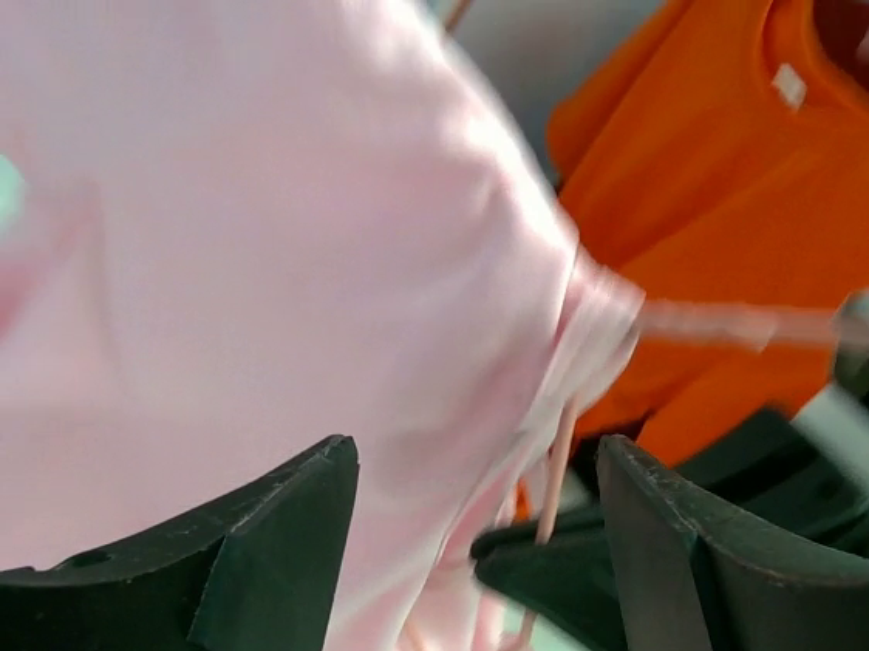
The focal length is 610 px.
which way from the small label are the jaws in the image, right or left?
Left.
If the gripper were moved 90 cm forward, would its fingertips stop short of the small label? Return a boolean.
False
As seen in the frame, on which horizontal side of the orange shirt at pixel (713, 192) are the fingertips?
Left.
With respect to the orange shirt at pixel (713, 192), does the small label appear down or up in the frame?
Up.
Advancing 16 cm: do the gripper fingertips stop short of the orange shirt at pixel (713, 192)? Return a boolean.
True
